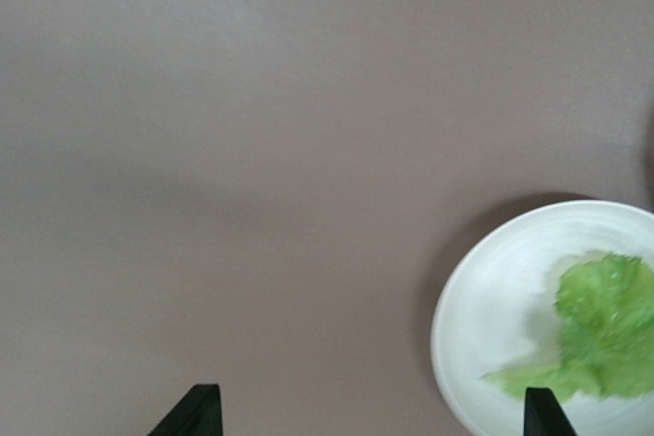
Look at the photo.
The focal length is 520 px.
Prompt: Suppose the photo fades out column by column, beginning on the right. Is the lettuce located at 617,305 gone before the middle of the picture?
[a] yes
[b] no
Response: [a] yes

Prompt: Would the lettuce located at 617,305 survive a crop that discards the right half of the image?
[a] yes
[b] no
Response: [b] no

